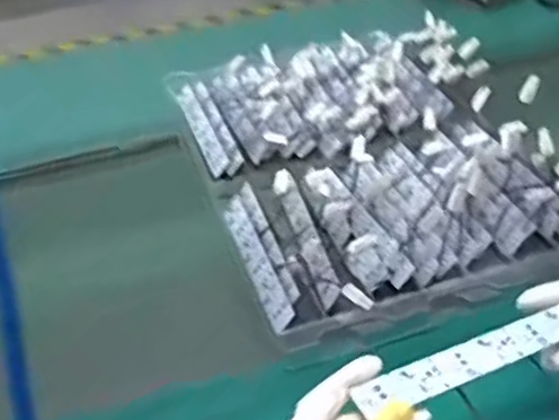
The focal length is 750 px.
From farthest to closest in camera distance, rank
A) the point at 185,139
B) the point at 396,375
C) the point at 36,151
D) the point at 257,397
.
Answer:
the point at 36,151 → the point at 185,139 → the point at 257,397 → the point at 396,375

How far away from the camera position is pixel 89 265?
2.336ft

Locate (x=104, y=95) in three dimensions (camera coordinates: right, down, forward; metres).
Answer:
(-0.246, -0.160, 1.065)

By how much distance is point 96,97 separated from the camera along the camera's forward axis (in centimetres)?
106.5

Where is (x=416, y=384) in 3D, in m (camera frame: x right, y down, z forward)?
(0.081, 0.104, 0.441)

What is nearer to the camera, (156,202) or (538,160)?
(538,160)

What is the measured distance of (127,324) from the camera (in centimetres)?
69.5

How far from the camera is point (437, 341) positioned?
1.945 feet

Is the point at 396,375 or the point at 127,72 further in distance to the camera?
the point at 127,72

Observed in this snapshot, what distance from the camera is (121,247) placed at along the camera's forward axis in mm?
728

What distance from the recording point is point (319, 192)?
746 mm

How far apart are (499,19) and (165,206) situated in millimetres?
615

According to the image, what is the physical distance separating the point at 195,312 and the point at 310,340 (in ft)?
0.550

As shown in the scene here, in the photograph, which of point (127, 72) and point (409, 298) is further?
point (127, 72)

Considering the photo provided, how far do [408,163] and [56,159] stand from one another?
0.435 m

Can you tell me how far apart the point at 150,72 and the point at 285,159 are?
32.0 cm

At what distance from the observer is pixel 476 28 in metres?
1.123

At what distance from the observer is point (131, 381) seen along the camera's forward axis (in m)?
0.680

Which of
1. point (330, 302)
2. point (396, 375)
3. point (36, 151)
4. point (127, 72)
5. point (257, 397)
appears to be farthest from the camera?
point (127, 72)

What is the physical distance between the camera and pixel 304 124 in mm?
843

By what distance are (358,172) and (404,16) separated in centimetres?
43.4

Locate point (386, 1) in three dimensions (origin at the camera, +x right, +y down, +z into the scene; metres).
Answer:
(0.157, -0.306, 1.120)

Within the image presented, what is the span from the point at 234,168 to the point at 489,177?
268 millimetres
